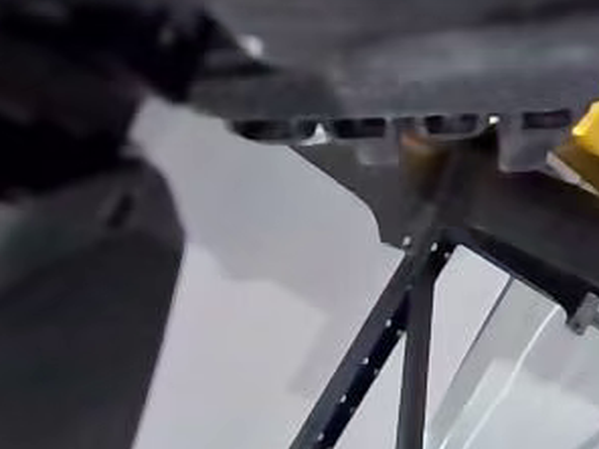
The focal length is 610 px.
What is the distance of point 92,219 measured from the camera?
0.056 meters

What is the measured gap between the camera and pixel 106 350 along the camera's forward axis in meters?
0.064

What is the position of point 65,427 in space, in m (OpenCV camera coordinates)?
(-0.023, 0.020, 0.062)

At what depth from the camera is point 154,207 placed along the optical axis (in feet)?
0.212

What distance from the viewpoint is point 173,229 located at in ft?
0.233

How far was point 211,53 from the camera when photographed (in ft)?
0.217

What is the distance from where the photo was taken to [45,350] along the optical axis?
56 mm

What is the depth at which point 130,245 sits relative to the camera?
6.2 cm

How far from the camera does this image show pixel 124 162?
0.059 metres

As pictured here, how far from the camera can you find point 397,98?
0.080 meters

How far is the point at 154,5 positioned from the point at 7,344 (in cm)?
3.2

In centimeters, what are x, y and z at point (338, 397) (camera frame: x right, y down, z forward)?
(4.9, 21.4, 73.7)

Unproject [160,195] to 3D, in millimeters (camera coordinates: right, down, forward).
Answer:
(-14, -3, 66)

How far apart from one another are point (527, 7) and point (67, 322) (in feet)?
0.165
